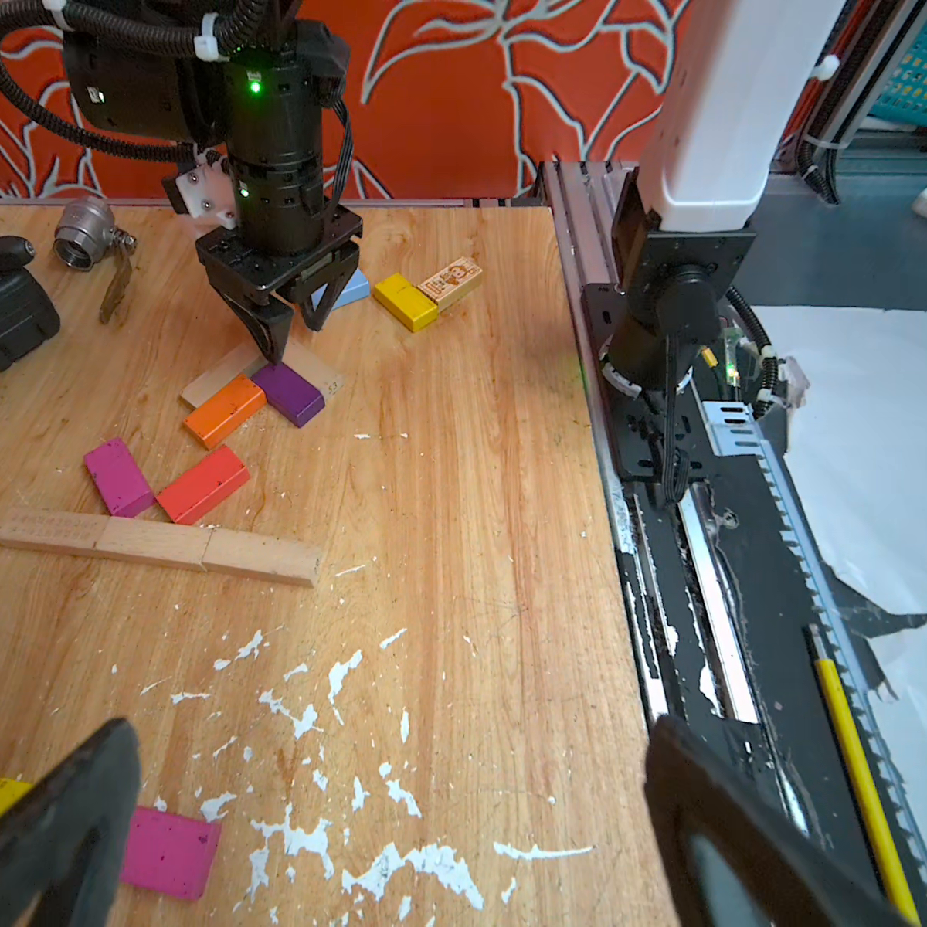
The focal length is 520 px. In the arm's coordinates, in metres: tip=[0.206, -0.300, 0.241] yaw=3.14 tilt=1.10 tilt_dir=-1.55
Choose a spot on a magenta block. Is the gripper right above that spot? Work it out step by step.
Magenta block: at (173, 844)
Going straight down, the gripper lands at: (415, 815)
Gap right in the image ~ -0.123 m
Gap up in the image ~ -0.011 m
Image right, in the arm's axes = (cos(yaw), sin(yaw)) = (cos(3.14), sin(3.14)) = (-1.000, 0.002)
Image up, in the arm's axes = (-sin(yaw), cos(yaw)) = (-0.002, -1.000)
Move = gap right * image right + gap up * image up = -0.123 * (-1.000, 0.002) + (-0.011) * (-0.002, -1.000) = (0.123, 0.011) m
New position = tip + move = (0.206, -0.300) + (0.123, 0.011) = (0.329, -0.289) m
Distance to move = sqrt(0.123**2 + 0.011**2) = 0.123 m
Lined up (within 0.02 m)? 0.123 >= 0.02, so no
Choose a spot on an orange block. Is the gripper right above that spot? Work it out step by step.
Orange block: at (239, 400)
Going straight down, the gripper lands at: (415, 815)
Gap right in the image ~ -0.131 m
Gap up in the image ~ 0.262 m
Image right, in the arm's axes = (cos(yaw), sin(yaw)) = (cos(3.14), sin(3.14)) = (-1.000, 0.002)
Image up, in the arm's axes = (-sin(yaw), cos(yaw)) = (-0.002, -1.000)
Move = gap right * image right + gap up * image up = -0.131 * (-1.000, 0.002) + 0.262 * (-0.002, -1.000) = (0.130, -0.262) m
New position = tip + move = (0.206, -0.300) + (0.130, -0.262) = (0.336, -0.562) m
Distance to move = sqrt(0.130**2 + (-0.262)**2) = 0.292 m
Lined up (within 0.02 m)? 0.292 >= 0.02, so no
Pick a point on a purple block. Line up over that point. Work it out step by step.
Purple block: at (111, 465)
Going straight down, the gripper lands at: (415, 815)
Gap right in the image ~ -0.219 m
Gap up in the image ~ 0.206 m
Image right, in the arm's axes = (cos(yaw), sin(yaw)) = (cos(3.14), sin(3.14)) = (-1.000, 0.002)
Image up, in the arm's axes = (-sin(yaw), cos(yaw)) = (-0.002, -1.000)
Move = gap right * image right + gap up * image up = -0.219 * (-1.000, 0.002) + 0.206 * (-0.002, -1.000) = (0.219, -0.206) m
New position = tip + move = (0.206, -0.300) + (0.219, -0.206) = (0.425, -0.506) m
Distance to move = sqrt(0.219**2 + (-0.206)**2) = 0.301 m
Lined up already (within 0.02 m)? 0.301 >= 0.02, so no
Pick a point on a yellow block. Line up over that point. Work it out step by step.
Yellow block: at (405, 300)
Going straight down, the gripper lands at: (415, 815)
Gap right in the image ~ 0.004 m
Gap up in the image ~ 0.366 m
Image right, in the arm's axes = (cos(yaw), sin(yaw)) = (cos(3.14), sin(3.14)) = (-1.000, 0.002)
Image up, in the arm's axes = (-sin(yaw), cos(yaw)) = (-0.002, -1.000)
Move = gap right * image right + gap up * image up = 0.004 * (-1.000, 0.002) + 0.366 * (-0.002, -1.000) = (-0.005, -0.366) m
New position = tip + move = (0.206, -0.300) + (-0.005, -0.366) = (0.201, -0.666) m
Distance to move = sqrt((-0.005)**2 + (-0.366)**2) = 0.366 m
Lined up already (within 0.02 m)? 0.366 >= 0.02, so no
